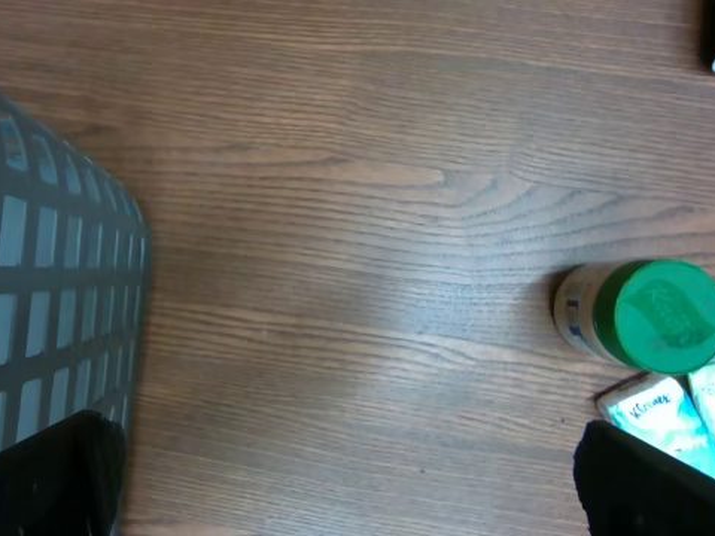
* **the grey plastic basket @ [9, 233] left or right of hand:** Left
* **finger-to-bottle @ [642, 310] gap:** 24.4 cm
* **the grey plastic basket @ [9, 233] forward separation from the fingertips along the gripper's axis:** 9.0 cm
